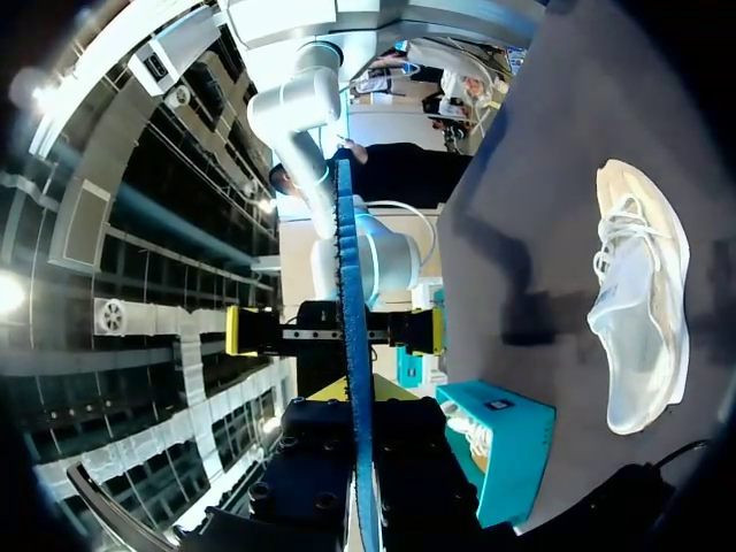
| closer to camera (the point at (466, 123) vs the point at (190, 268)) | the point at (466, 123) |
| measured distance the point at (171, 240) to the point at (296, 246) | 3.6 m |
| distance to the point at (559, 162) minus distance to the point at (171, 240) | -3.4 m |
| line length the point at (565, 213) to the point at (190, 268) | 5.5 m |
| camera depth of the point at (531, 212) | 0.4 m |
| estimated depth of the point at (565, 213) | 0.3 m |
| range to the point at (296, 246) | 2.2 m |
